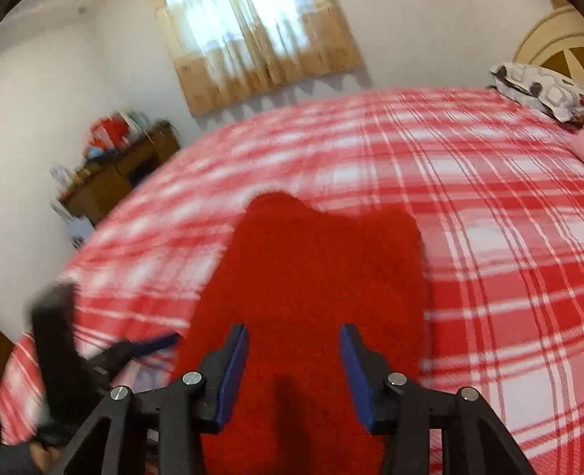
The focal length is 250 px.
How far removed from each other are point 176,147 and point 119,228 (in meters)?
1.960

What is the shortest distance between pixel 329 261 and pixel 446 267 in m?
0.114

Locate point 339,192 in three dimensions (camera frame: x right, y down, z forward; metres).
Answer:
(0.067, -0.065, 0.354)

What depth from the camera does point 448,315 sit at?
0.561 feet

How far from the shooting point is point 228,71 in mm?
1711

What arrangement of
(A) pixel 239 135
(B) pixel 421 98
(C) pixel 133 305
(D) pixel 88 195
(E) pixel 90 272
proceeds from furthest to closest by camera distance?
1. (D) pixel 88 195
2. (A) pixel 239 135
3. (B) pixel 421 98
4. (E) pixel 90 272
5. (C) pixel 133 305

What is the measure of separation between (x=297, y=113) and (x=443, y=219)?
863 mm

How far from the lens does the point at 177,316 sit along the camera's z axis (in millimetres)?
266

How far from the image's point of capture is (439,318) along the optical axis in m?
0.173

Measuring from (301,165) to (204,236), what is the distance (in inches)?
8.97

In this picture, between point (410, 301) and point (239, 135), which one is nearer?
point (410, 301)

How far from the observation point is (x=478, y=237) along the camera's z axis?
0.215 metres

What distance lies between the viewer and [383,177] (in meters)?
0.352

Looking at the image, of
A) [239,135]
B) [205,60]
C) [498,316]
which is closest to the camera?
[498,316]

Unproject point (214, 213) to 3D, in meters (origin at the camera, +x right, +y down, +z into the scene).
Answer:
(-0.137, -0.045, 0.437)

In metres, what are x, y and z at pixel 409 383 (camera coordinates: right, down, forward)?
(0.039, 0.047, 0.068)

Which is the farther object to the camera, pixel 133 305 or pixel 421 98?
pixel 421 98

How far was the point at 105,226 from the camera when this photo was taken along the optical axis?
681 mm

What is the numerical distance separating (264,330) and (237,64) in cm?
212.6

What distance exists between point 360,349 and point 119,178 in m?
2.123

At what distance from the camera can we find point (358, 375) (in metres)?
0.081

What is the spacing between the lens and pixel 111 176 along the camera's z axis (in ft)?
5.074

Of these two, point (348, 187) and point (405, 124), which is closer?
point (348, 187)
